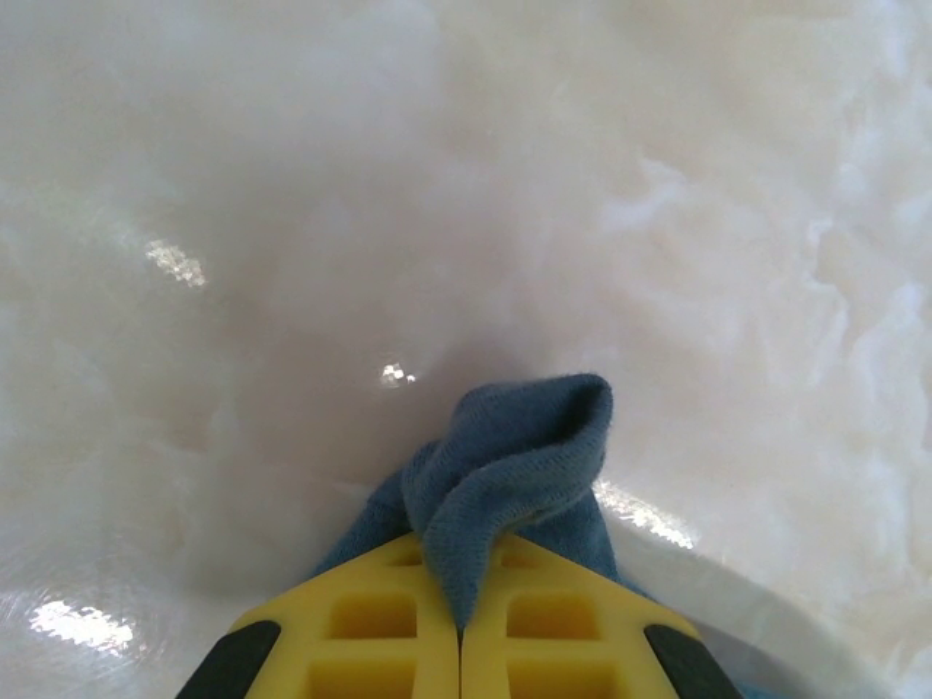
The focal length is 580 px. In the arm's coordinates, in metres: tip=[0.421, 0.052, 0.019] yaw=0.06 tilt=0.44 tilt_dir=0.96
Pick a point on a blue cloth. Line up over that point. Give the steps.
Blue cloth: at (516, 465)
Where the gripper would land: (451, 547)
Gap right in the image ≈ 0.001 m
Gap up in the image ≈ 0.023 m
Image right, in the arm's axes = (cos(yaw), sin(yaw)) = (cos(0.06), sin(0.06)) = (0.998, 0.060)
Image up, in the arm's axes = (-sin(yaw), cos(yaw)) = (-0.060, 0.998)
Move = gap right * image right + gap up * image up = 0.001 * (0.998, 0.060) + 0.023 * (-0.060, 0.998) = (0.000, 0.023) m
Goal = tip + move = (0.421, 0.052) + (0.000, 0.023) = (0.421, 0.075) m
Distance to move = sqrt(0.000^2 + 0.023^2) = 0.023 m
Lined up before moving (within 0.02 m)? 0.023 >= 0.02, so no
